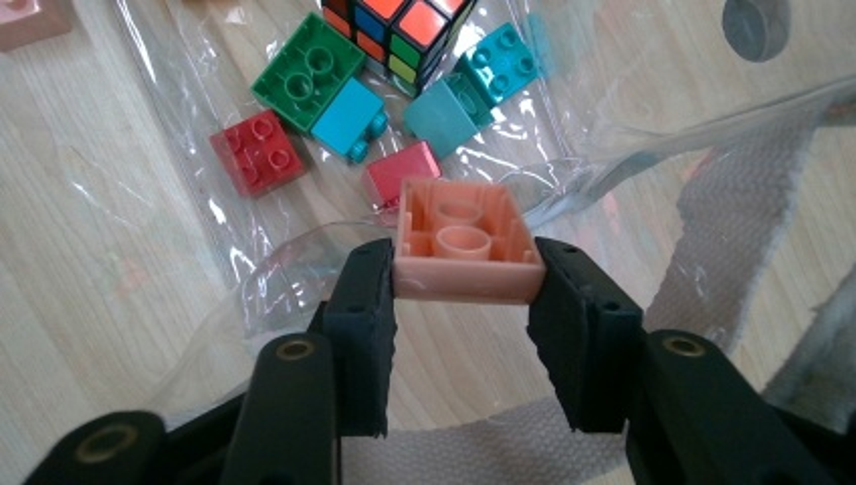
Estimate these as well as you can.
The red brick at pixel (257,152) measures 0.03 meters across.
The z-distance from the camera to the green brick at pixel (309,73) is 0.21 meters.
